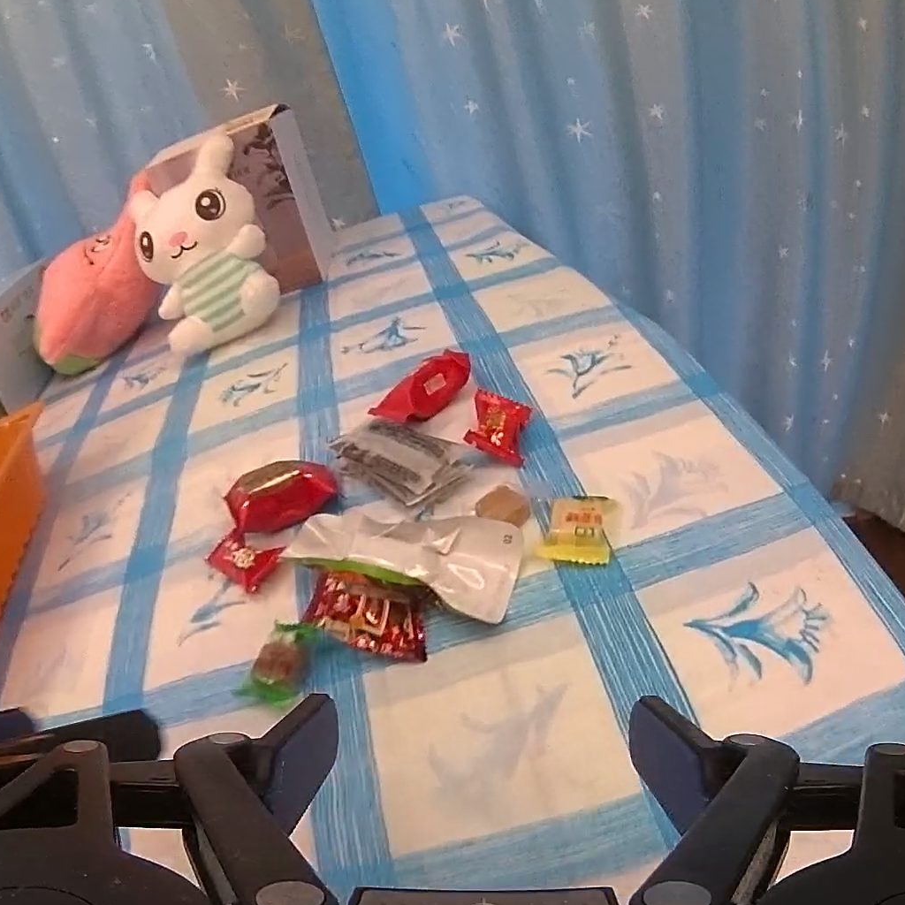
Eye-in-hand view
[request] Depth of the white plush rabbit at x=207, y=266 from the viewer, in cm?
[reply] ~50.4 cm
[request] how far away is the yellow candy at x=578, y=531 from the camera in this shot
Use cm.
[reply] ~29.6 cm
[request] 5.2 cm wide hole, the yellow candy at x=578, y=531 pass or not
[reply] yes
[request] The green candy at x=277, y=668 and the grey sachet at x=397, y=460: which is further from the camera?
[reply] the grey sachet
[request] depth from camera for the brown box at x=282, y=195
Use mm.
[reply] ~544 mm
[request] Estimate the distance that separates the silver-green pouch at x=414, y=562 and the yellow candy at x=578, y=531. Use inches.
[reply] ~2.9 in
